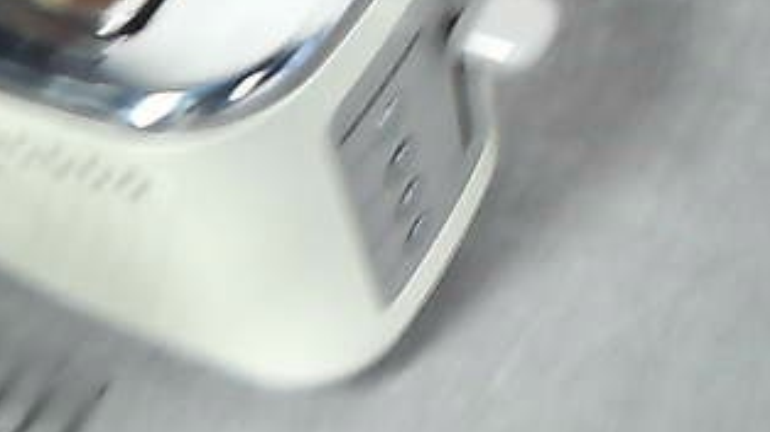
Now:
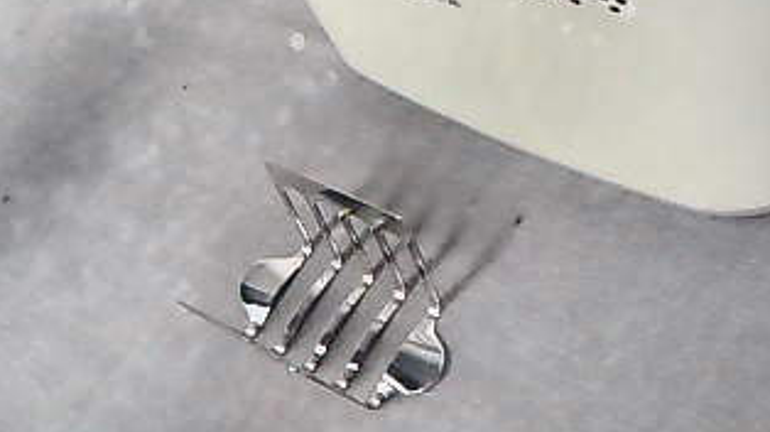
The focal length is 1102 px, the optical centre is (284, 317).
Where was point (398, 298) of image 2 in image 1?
out of view
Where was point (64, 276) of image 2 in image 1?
out of view
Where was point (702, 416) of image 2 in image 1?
out of view
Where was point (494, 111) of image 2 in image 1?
[66, 278]
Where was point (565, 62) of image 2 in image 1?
[112, 238]
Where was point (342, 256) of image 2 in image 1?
out of view
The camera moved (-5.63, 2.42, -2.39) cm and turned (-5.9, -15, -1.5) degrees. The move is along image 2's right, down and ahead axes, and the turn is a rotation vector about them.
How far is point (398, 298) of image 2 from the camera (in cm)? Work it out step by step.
Same point in image 1: out of view, so can't triangulate
Depth by eye ≈ 48.8 cm
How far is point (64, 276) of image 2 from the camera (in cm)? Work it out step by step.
Same point in image 1: out of view, so can't triangulate
Depth by eye ≈ 58.3 cm
